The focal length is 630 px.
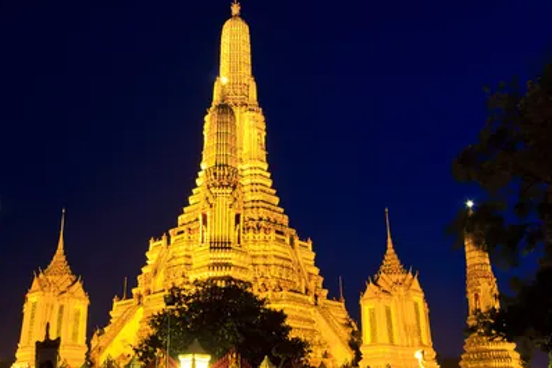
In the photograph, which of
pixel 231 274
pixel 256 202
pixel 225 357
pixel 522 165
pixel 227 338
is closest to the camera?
pixel 522 165

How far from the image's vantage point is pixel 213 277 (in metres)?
37.6

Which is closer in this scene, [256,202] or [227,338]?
[227,338]

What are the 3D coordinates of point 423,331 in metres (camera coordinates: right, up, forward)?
(11.17, -11.21, 48.06)

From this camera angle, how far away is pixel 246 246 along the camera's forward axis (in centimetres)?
4418

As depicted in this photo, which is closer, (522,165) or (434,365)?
(522,165)

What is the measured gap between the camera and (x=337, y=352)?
4906 cm

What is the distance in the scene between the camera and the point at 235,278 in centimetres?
3782

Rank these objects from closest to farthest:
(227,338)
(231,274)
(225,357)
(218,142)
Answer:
(225,357)
(227,338)
(231,274)
(218,142)

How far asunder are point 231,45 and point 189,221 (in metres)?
20.0

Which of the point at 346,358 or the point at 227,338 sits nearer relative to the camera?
the point at 227,338

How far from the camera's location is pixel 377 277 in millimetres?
49412

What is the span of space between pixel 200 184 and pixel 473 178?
3914 centimetres

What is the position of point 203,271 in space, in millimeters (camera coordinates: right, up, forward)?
(-4476, -5415, 38596)

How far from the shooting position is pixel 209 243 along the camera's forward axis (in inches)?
1567

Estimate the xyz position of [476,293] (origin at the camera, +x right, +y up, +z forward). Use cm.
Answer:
(1486, -820, 4747)

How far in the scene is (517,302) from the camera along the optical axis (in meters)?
11.9

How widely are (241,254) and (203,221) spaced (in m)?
3.62

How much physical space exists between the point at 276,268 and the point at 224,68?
23.0 metres

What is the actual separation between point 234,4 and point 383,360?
133 ft

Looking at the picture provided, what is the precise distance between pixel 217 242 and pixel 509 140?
29.2 meters

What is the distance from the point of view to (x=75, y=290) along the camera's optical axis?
51.0m

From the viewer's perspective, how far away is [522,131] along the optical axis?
11586mm
